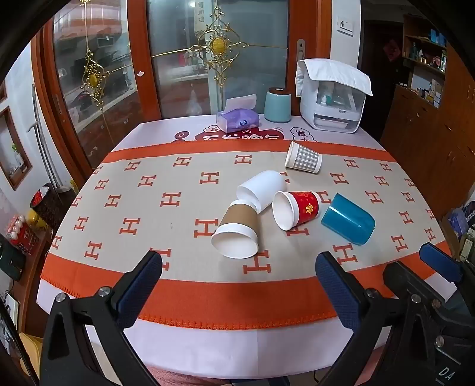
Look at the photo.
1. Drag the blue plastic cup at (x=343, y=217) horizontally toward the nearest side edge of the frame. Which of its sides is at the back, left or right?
left
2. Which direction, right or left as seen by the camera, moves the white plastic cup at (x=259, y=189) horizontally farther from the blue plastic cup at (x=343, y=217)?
left
